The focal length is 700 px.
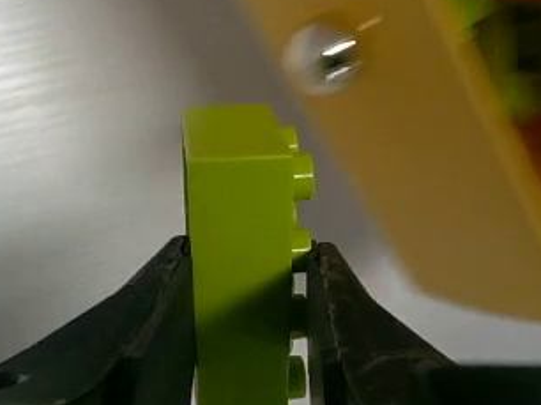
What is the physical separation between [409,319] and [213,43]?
0.191 metres

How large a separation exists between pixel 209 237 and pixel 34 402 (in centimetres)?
6.7

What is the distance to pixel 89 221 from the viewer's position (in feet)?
1.002

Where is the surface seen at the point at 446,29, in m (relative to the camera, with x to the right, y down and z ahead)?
(0.045, -0.044, 0.176)

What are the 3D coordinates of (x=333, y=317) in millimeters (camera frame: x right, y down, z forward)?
(9, 16, 99)

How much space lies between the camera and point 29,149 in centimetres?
29.2

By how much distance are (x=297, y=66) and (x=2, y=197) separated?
0.152 m

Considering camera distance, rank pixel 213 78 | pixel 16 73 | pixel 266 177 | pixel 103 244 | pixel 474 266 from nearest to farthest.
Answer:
1. pixel 266 177
2. pixel 474 266
3. pixel 16 73
4. pixel 103 244
5. pixel 213 78

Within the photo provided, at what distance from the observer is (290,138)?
0.459ft

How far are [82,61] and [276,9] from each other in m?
0.122

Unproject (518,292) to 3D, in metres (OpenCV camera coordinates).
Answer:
(0.078, 0.028, 0.218)

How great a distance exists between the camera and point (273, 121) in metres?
0.147

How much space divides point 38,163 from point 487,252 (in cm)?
18.6

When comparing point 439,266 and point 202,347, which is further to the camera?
point 439,266

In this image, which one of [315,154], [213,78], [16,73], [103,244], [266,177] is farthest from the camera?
[315,154]

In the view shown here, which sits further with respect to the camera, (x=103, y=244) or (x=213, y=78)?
(x=213, y=78)

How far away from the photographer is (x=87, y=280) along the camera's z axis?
0.306m

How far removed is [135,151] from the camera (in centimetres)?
31.5

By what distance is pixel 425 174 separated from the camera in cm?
21.4

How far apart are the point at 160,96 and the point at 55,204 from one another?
2.68 inches

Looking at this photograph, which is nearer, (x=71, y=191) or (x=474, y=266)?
(x=474, y=266)

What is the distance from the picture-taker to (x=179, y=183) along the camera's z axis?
1.070 feet

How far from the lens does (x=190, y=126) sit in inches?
5.65
